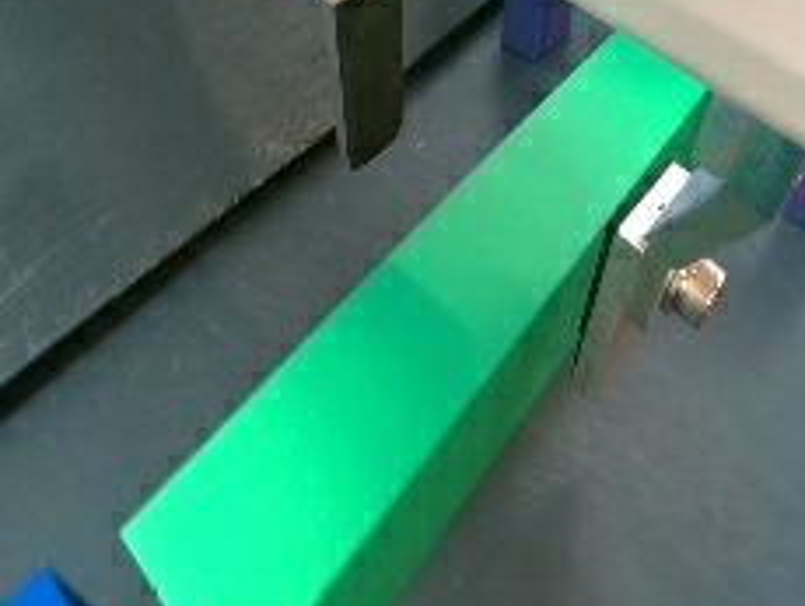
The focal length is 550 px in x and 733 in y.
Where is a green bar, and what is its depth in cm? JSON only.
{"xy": [295, 530], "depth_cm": 10.6}
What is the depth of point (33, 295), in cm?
15.8
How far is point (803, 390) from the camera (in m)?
0.167
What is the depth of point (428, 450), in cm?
11.5
